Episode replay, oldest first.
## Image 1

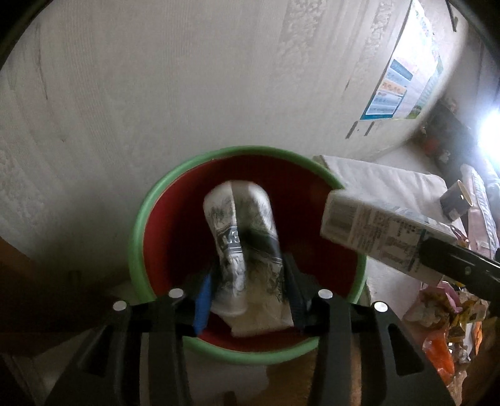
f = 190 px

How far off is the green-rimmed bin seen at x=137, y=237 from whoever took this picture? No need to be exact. The depth of the green-rimmed bin seen at x=137, y=237 is 139 mm.
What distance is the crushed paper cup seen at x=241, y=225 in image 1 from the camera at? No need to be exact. From the lens, the crushed paper cup seen at x=241, y=225 in image 1 is about 115 mm away.
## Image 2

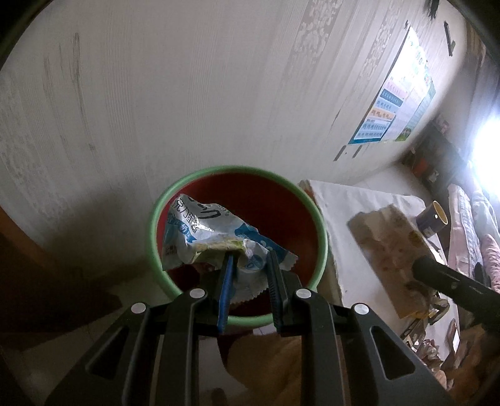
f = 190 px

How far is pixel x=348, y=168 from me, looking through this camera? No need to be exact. The range from the camera to pixel x=348, y=168 is 886 mm.
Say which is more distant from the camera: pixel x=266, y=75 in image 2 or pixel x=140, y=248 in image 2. Comparing pixel x=140, y=248 in image 2 and pixel x=266, y=75 in image 2, the more distant object is pixel x=140, y=248 in image 2.
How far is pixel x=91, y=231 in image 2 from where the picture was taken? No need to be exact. The photo places pixel x=91, y=231 in image 2 at a depth of 311 mm.
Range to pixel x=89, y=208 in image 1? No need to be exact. In camera coordinates, pixel x=89, y=208 in image 1 has a depth of 253 mm.
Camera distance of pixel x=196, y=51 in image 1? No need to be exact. The distance between the lens and pixel x=196, y=51 in image 1 is 175 mm.
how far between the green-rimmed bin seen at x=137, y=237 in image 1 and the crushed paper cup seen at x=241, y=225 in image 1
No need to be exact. The direct distance between the green-rimmed bin seen at x=137, y=237 in image 1 and the crushed paper cup seen at x=241, y=225 in image 1 works out to 91 mm.
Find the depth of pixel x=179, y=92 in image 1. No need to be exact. The distance between the lens and pixel x=179, y=92 in image 1 is 214 mm.
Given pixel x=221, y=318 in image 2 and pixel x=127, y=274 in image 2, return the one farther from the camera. Between pixel x=127, y=274 in image 2 and pixel x=221, y=318 in image 2, the one that lies farther from the camera is pixel x=127, y=274 in image 2.
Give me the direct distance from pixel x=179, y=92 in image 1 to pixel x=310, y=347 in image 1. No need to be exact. A string stretched from pixel x=179, y=92 in image 1 to pixel x=310, y=347 in image 1 would measure 324 mm.
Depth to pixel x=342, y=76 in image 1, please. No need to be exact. The depth of pixel x=342, y=76 in image 1 is 336 mm.
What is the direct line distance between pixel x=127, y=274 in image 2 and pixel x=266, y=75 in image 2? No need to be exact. As the crow flies, pixel x=127, y=274 in image 2 to pixel x=266, y=75 in image 2 is 680 mm.
